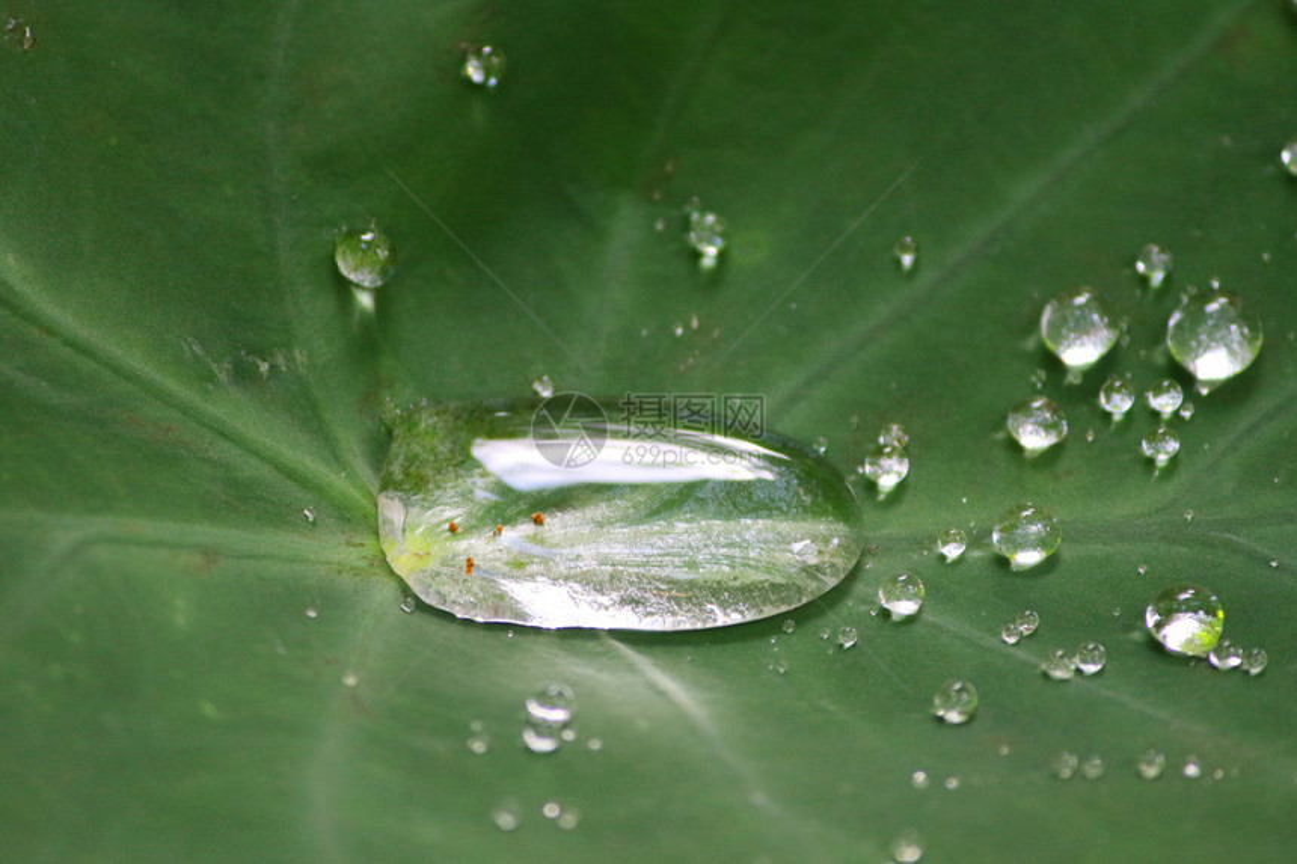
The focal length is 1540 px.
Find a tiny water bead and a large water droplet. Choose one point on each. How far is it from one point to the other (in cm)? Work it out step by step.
Tiny water bead: at (1213, 338), depth ≈ 8.1 cm
Large water droplet: at (610, 516), depth ≈ 7.9 cm
Difference across the image ≈ 3.3 cm
Depth difference = 8.1 - 7.9 = 0.2 cm
Total distance = √(difference across the image² + depth difference²) = √(3.3² + 0.2²) = 3.3 cm
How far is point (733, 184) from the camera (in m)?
0.085
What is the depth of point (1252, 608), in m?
0.076
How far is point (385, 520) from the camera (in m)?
0.077
